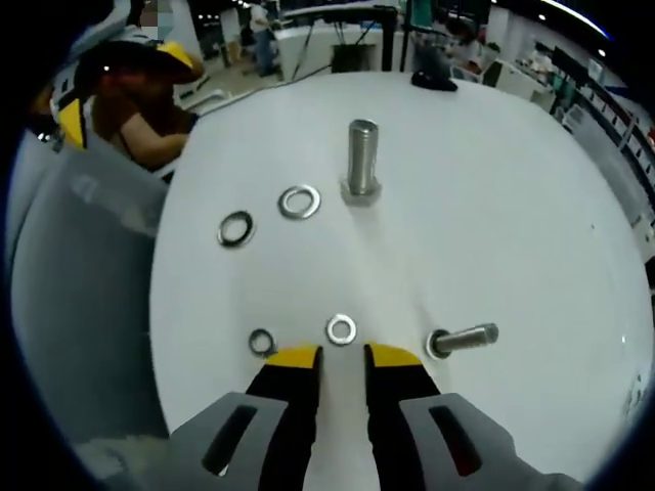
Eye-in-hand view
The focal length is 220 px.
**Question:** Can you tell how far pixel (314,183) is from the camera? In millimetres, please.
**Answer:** 186 millimetres

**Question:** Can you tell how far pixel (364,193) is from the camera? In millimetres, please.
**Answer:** 161 millimetres

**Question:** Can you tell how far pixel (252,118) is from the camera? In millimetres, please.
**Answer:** 262 millimetres

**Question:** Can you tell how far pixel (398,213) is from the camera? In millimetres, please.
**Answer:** 167 millimetres

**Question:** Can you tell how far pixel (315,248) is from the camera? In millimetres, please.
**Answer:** 156 millimetres

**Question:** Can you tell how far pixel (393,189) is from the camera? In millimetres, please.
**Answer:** 179 millimetres

